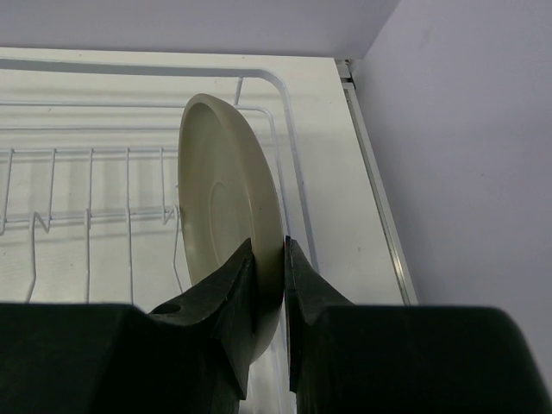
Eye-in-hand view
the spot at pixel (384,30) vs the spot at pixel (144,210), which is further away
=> the spot at pixel (384,30)
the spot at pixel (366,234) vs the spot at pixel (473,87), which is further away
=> the spot at pixel (366,234)
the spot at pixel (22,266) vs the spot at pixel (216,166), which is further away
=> the spot at pixel (22,266)
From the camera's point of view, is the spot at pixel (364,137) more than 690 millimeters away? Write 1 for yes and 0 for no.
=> 0
